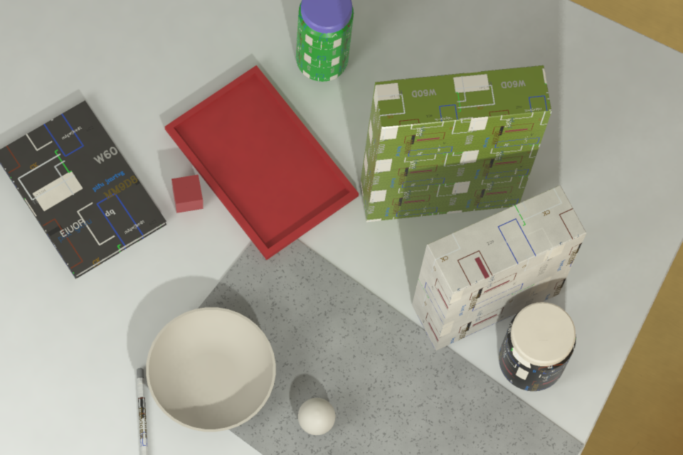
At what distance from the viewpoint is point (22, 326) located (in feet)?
8.45

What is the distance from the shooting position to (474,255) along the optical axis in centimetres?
239.4

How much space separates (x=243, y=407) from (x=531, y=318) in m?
0.34

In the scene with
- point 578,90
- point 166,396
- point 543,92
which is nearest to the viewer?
point 543,92

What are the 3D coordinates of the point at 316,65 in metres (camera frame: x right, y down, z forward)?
(-0.029, -0.194, 2.644)

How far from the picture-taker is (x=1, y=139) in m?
2.65

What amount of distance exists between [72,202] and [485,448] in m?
0.56

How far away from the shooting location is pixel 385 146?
241.0 cm

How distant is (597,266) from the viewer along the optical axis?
2631 mm

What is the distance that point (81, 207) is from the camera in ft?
8.57

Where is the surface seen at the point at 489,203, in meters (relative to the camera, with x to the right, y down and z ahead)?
(0.175, -0.028, 2.629)

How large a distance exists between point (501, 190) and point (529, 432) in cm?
28.4

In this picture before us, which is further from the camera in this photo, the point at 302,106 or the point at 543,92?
the point at 302,106

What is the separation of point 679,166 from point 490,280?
15.43 inches

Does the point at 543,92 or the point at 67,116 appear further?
the point at 67,116

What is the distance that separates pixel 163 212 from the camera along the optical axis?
2.63 m

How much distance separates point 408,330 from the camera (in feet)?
8.50
